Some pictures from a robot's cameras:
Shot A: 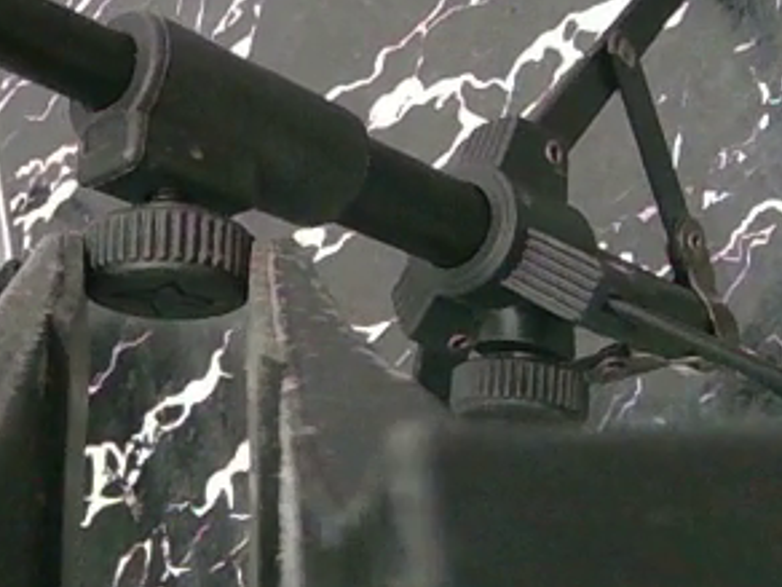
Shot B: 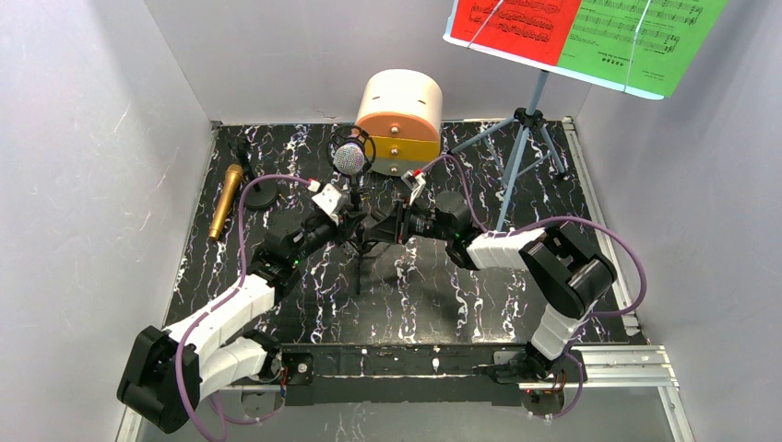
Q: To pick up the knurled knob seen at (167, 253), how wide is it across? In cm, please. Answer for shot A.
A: That'd be about 1.9 cm.
